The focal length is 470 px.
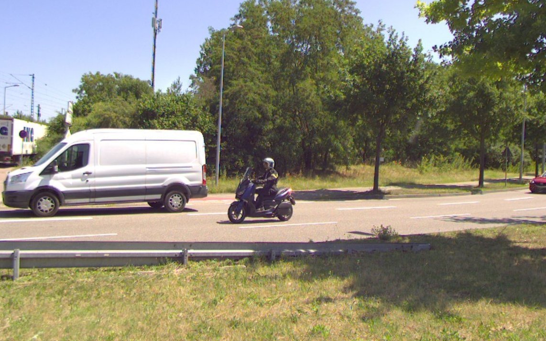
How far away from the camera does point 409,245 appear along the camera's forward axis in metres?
8.02

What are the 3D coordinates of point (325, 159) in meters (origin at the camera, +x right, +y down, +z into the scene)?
(4.09, -0.81, 37.35)

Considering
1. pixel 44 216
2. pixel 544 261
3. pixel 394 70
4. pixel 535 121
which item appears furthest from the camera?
pixel 535 121

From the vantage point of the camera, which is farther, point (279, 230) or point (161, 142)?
point (161, 142)

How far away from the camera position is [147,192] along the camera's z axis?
14118mm

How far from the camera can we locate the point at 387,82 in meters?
24.3

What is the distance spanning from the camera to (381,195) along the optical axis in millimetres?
23734

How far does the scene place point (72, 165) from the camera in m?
12.9

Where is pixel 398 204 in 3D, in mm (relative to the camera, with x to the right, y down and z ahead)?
(4807, 1242, 18455)

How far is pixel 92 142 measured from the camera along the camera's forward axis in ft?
43.4

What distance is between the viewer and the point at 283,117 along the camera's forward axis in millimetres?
32257

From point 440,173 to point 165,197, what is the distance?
94.8 ft

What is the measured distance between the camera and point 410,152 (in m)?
50.5

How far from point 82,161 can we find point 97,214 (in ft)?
5.33

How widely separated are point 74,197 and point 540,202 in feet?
60.1

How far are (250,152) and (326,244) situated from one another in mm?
26043

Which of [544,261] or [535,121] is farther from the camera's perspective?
[535,121]

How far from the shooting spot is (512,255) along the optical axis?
757 cm

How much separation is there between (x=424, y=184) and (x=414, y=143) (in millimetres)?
22746

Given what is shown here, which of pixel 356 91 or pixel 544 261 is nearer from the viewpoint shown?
pixel 544 261

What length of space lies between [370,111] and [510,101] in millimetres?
12461

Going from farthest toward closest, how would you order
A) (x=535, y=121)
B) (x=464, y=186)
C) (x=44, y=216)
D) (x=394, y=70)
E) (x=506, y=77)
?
(x=535, y=121) > (x=464, y=186) > (x=394, y=70) > (x=44, y=216) > (x=506, y=77)

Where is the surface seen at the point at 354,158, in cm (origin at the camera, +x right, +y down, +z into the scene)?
(755, -108, 4398)
